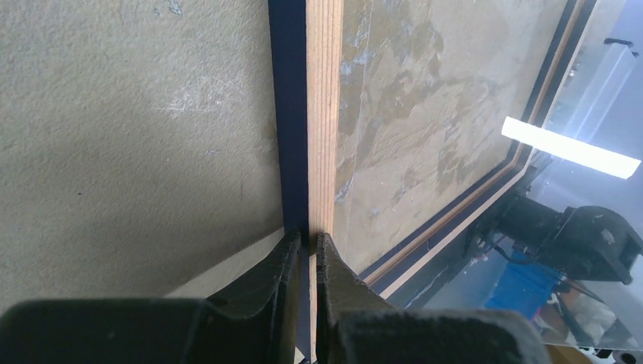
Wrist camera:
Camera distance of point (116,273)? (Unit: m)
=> about 0.108 m
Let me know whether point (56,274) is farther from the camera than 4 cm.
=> yep
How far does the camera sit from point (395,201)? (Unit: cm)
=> about 22.8 cm
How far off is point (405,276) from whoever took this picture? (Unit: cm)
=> about 27.8 cm
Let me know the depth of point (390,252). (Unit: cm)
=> about 26.3 cm
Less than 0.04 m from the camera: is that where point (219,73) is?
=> nope
